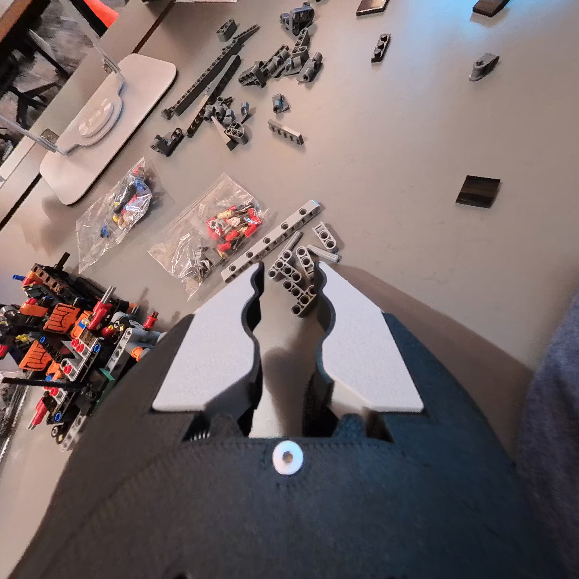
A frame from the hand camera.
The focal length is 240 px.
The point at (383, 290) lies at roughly 0.142 m from the camera.
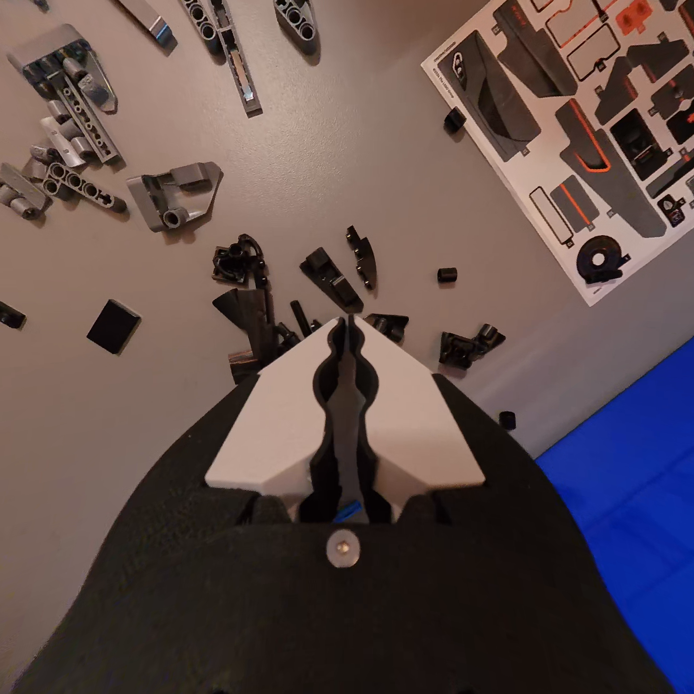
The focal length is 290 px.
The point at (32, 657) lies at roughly 0.178 m from the camera.
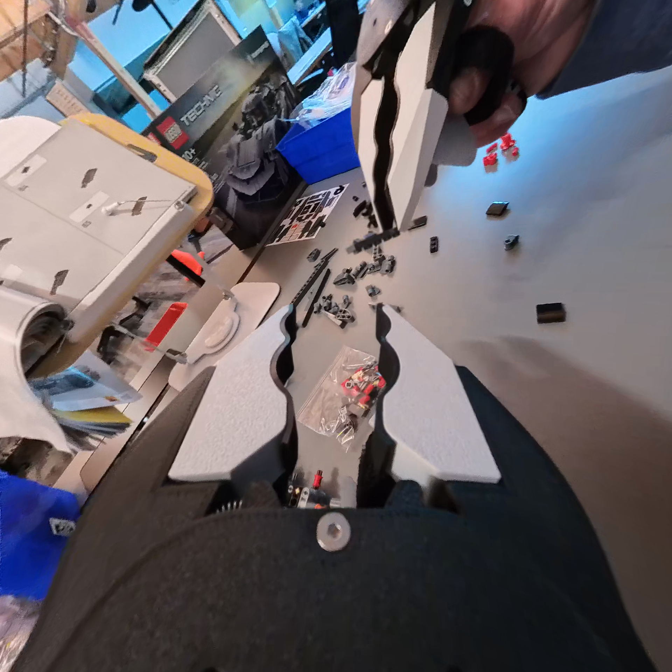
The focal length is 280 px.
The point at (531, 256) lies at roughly 0.257 m from the camera.
